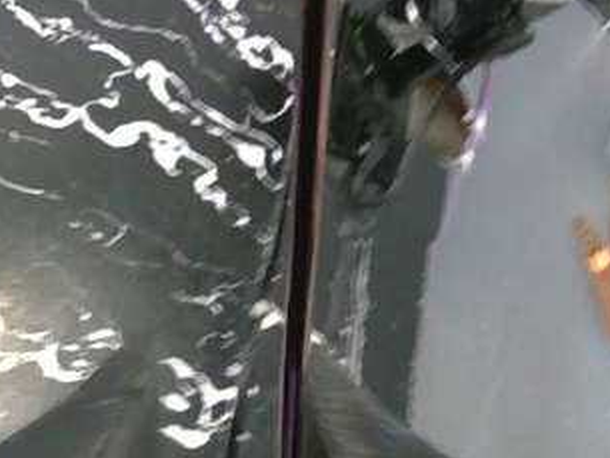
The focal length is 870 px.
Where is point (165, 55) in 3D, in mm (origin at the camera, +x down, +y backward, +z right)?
(-104, -514, -84)

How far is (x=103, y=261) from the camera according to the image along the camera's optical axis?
44.7 cm

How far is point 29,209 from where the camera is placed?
429 mm

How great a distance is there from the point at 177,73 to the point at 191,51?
20 mm

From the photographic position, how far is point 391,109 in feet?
2.018

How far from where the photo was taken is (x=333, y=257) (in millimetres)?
551

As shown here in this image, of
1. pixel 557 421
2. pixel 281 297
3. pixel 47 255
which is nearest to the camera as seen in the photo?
pixel 47 255

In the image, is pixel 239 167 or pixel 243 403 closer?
pixel 243 403

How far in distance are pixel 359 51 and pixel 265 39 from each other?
0.069 meters

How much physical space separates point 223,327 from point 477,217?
0.836 feet

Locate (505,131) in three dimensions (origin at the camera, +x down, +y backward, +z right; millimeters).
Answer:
(-79, -714, 159)

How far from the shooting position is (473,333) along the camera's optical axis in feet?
2.018

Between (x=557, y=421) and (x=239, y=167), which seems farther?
(x=557, y=421)

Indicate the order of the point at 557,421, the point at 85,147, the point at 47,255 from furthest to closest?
the point at 557,421 → the point at 85,147 → the point at 47,255

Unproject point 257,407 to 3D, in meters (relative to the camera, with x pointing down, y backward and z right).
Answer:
(0.099, -0.481, -0.027)

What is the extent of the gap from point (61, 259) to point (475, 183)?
1.143ft

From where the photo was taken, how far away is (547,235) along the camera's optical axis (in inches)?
27.82

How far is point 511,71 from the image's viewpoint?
29.36 inches

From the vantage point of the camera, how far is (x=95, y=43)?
0.484 meters

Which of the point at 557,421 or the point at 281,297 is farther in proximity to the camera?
the point at 557,421

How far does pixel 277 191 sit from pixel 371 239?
0.259ft

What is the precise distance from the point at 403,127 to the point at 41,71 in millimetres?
266

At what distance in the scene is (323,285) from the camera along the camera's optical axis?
539mm
